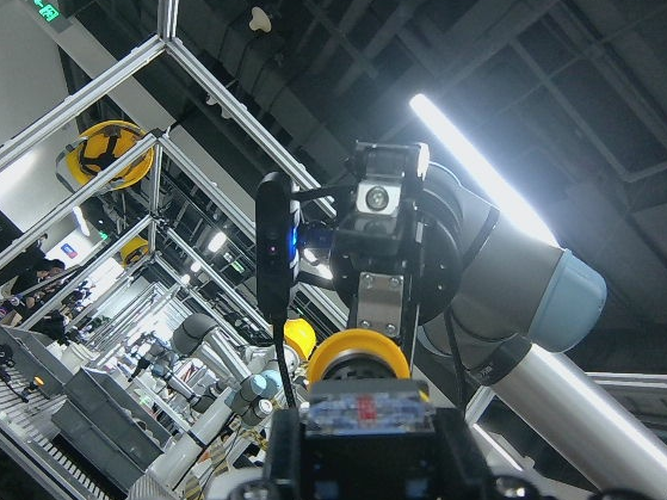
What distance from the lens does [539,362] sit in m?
0.523

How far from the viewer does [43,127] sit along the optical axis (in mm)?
1182

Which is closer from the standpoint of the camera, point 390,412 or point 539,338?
point 390,412

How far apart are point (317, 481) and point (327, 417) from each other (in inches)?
0.62

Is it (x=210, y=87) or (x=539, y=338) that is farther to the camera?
(x=210, y=87)

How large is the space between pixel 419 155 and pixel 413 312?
0.082 m

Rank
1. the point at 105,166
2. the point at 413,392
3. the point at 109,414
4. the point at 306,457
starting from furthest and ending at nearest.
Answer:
the point at 105,166 → the point at 109,414 → the point at 413,392 → the point at 306,457

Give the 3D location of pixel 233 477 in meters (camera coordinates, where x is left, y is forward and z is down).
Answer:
(0.022, 0.123, 0.051)

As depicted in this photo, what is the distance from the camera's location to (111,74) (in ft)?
3.979

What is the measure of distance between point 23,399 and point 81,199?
2.179 feet

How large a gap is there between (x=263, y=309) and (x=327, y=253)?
0.199 ft

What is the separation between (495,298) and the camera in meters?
0.422

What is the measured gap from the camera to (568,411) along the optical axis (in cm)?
51.8

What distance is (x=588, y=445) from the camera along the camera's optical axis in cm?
51.8

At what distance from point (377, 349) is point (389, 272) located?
0.190 ft

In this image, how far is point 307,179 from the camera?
128.7 centimetres

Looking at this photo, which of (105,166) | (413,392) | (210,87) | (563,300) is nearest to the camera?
(413,392)

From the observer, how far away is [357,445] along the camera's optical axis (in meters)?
0.139

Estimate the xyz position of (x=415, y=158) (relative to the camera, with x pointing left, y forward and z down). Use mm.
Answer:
(-33, 224, -37)

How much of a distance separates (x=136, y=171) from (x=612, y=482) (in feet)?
5.745

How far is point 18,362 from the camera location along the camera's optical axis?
6.427 ft

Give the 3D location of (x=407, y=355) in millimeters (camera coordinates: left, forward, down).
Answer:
(-35, 267, 50)
